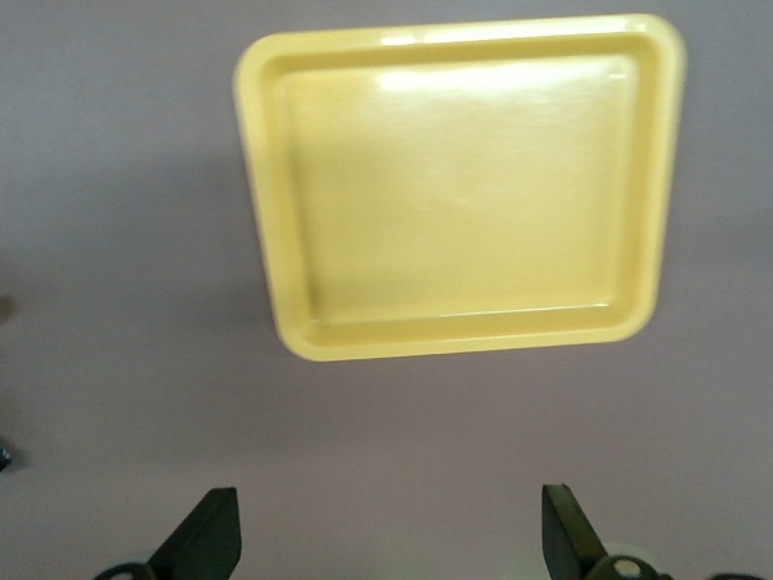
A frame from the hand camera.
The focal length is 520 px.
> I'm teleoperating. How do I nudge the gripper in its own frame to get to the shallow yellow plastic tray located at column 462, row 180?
0.045 metres right, then 0.135 metres up, then 0.287 metres forward.
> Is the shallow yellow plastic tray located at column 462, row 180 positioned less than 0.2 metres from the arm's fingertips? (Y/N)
N.
